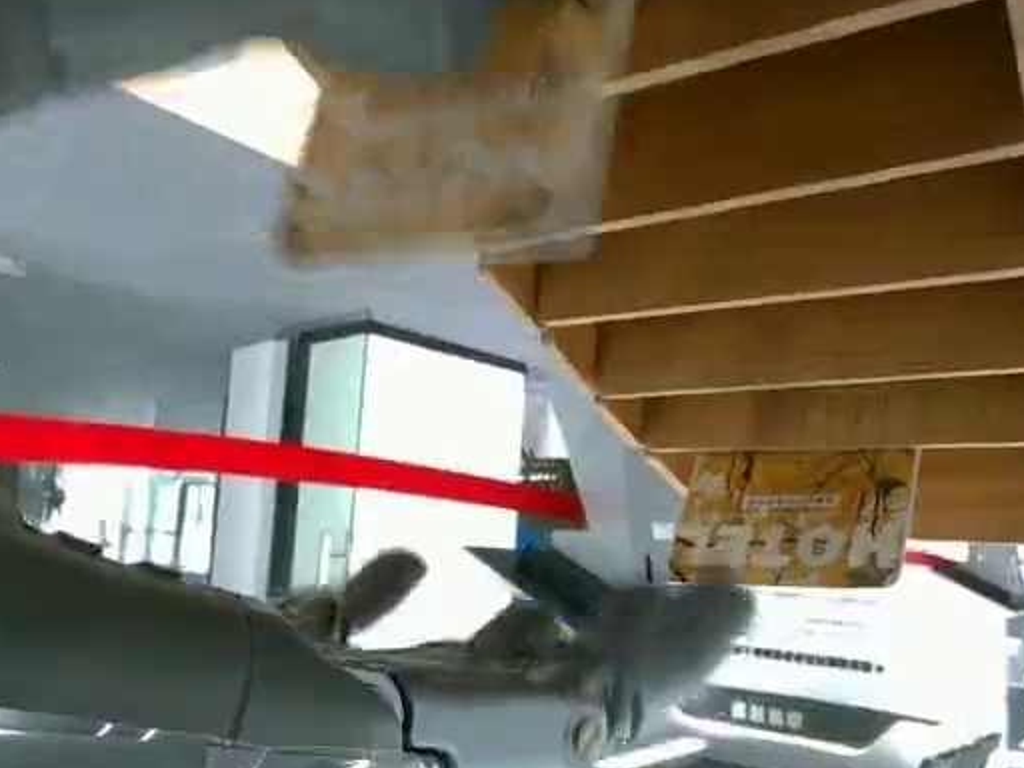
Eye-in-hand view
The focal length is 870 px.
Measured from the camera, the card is 19 cm away.
